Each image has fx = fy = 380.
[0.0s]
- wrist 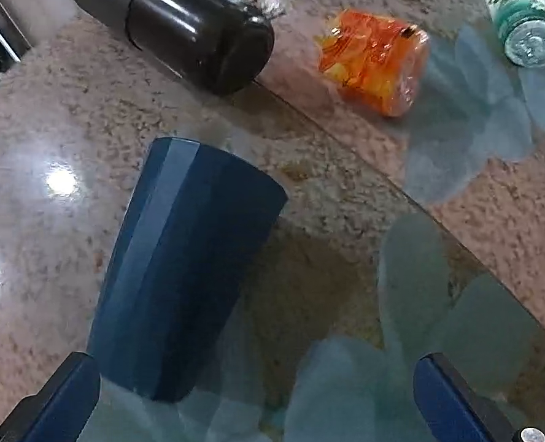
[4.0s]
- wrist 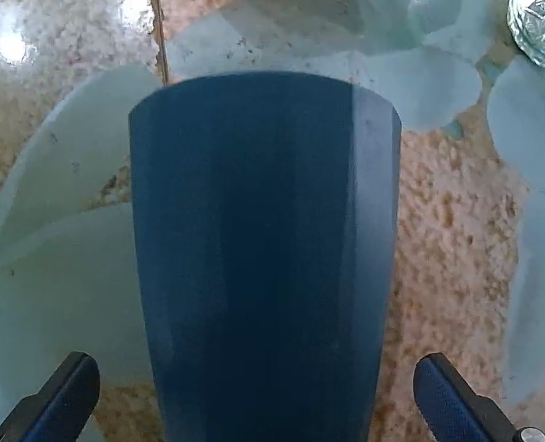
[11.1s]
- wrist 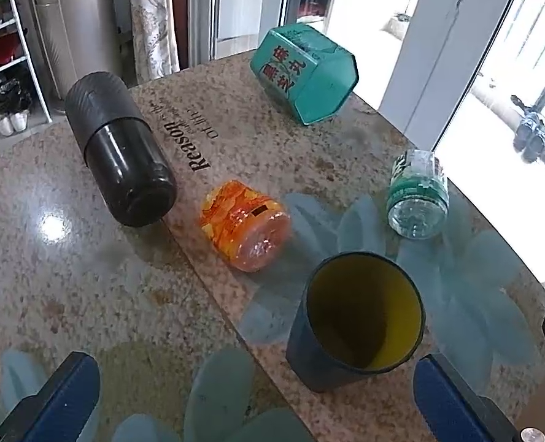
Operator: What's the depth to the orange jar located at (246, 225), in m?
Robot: 0.291 m
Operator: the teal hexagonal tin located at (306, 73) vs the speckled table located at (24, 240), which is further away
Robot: the teal hexagonal tin
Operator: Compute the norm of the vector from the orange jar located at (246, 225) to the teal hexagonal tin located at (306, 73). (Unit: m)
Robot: 0.202 m
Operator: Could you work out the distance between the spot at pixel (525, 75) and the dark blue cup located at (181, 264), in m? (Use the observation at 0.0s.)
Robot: 0.339 m
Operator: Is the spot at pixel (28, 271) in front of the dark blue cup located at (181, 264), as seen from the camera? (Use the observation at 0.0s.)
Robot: no
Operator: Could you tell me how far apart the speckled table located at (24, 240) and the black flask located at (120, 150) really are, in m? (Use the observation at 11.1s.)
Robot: 0.143 m
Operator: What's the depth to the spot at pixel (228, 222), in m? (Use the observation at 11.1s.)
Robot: 0.298 m
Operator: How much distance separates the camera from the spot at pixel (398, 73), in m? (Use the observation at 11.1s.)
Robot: 0.780 m
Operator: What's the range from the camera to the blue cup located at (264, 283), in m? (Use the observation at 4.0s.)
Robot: 0.073 m
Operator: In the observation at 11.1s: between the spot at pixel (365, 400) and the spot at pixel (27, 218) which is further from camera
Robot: the spot at pixel (27, 218)
